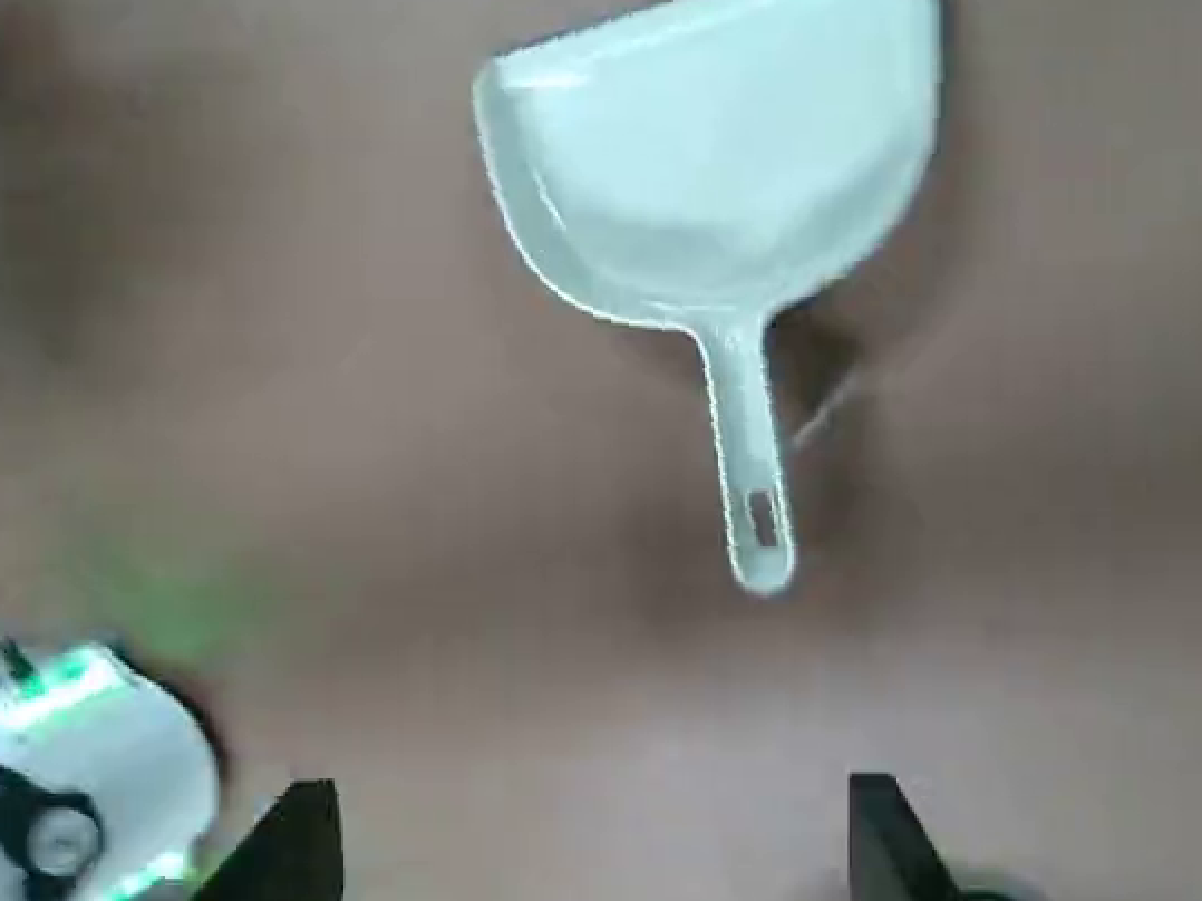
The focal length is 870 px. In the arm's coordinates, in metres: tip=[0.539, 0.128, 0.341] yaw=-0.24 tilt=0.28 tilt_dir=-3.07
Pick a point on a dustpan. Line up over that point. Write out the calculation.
Dustpan: at (699, 157)
Going straight down, the gripper lands at: (795, 458)
Gap right in the image ≈ -0.054 m
Gap up in the image ≈ 0.160 m
Image right, in the arm's axes = (cos(yaw), sin(yaw)) = (cos(-0.24), sin(-0.24)) = (0.971, -0.238)
Image up, in the arm's axes = (-sin(yaw), cos(yaw)) = (0.238, 0.971)
Move = gap right × image right + gap up × image up = -0.054 × (0.971, -0.238) + 0.160 × (0.238, 0.971) = (-0.014, 0.168) m
New position = tip + move = (0.539, 0.128) + (-0.014, 0.168) = (0.525, 0.296) m
Length of the move = √((-0.014)² + 0.168²) = 0.169 m
Lined up before the move (within 0.02 m)? 0.169 ≥ 0.02, so no
